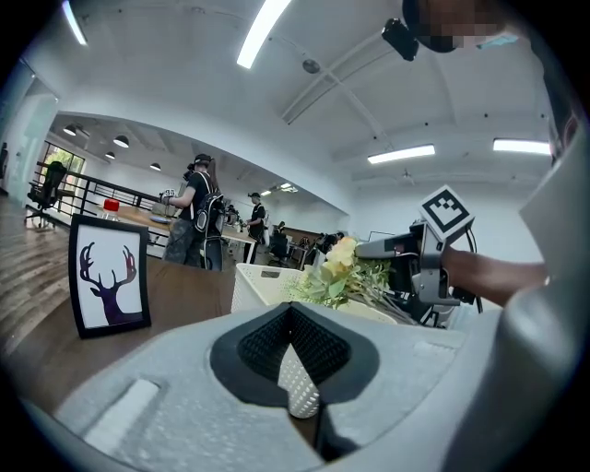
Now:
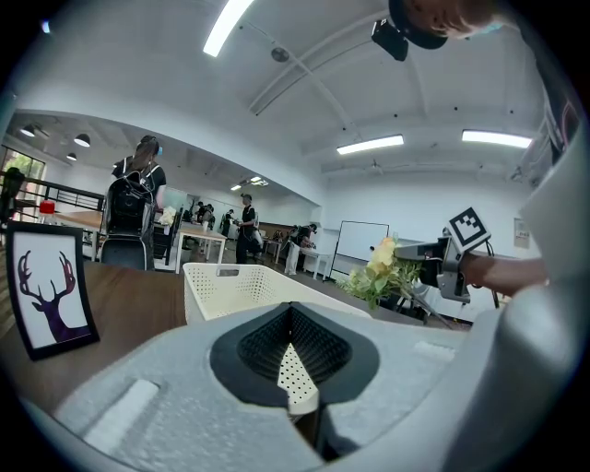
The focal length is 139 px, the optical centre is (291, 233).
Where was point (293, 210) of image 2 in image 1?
[321, 218]
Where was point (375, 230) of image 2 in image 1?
hidden
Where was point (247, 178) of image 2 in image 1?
[277, 184]
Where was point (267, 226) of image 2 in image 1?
[295, 232]
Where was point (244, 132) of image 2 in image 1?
[277, 141]
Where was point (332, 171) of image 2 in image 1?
[362, 179]
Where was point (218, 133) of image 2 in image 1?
[252, 141]
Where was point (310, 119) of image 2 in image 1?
[340, 128]
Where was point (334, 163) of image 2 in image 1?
[364, 172]
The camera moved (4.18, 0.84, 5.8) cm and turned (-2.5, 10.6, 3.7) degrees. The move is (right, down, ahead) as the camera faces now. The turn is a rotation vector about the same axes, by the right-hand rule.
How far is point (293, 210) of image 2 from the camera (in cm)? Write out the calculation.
Match in image 1: (321, 218)
Lens distortion: small
With the camera's turn undone = (321, 218) rotated by (2.5, -10.6, -3.7) degrees = (294, 211)
Parallax in x = 294 − 293 = 1 px, too small to triangulate
Depth by eye ≈ 495.0 cm
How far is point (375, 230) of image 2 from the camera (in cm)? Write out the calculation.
Match in image 1: hidden, so can't triangulate
Depth by eye ≈ 296.0 cm
